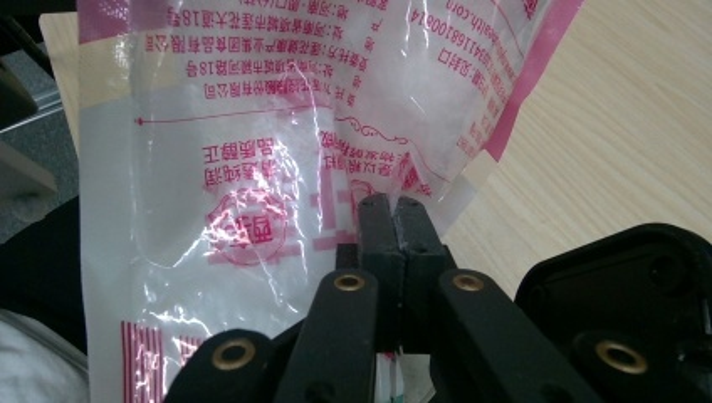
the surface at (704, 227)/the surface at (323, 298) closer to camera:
the surface at (323, 298)
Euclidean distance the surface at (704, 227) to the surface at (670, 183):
3.4cm
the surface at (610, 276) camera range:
7.8cm
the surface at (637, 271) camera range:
8.8cm
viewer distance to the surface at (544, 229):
24.4cm
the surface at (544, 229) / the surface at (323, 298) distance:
22.0cm
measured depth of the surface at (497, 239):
24.2cm
